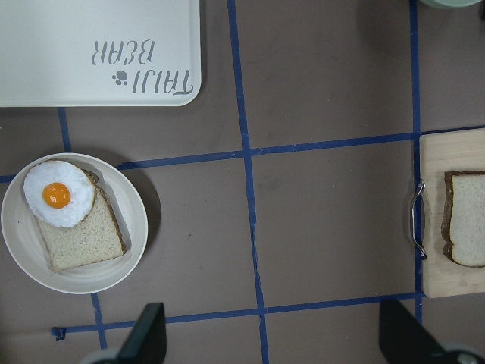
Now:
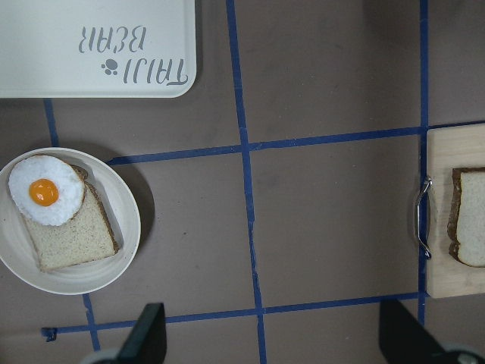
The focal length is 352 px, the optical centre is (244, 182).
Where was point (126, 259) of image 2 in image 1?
[134, 260]
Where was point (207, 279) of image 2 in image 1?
[210, 279]
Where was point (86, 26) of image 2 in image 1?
[98, 40]
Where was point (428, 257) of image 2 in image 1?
[424, 258]
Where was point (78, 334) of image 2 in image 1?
[86, 334]
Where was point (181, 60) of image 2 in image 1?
[187, 71]
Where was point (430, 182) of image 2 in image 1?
[423, 185]
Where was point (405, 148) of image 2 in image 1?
[399, 153]
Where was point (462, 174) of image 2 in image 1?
[454, 177]
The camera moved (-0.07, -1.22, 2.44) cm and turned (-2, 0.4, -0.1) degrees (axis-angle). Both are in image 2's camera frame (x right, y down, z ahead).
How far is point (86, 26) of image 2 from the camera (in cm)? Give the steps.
Match in image 1: (98, 40)
Lens distortion: small
With the camera's turn undone = (98, 40) rotated by (2, -0.4, 0.1) degrees = (93, 25)
Shift in x = 93 - 86 = 7 px, too small to triangulate
Estimated depth ≈ 42.9 cm
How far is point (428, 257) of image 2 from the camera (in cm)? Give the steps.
Match in image 1: (424, 258)
Lens distortion: small
With the camera's turn undone = (424, 258) rotated by (2, -0.4, 0.1) degrees = (420, 245)
Shift in y = 245 - 257 = -12 px
Pixels from centre = 245 - 182 = 63 px
Depth = (focal length * move down - pixels from centre * move ahead) / shift = (352 * (-1.22) - 63 * 2.44) / (-12) = (-429.44 - 153.72) / (-12) = -583.16 / (-12) = 48.6 cm
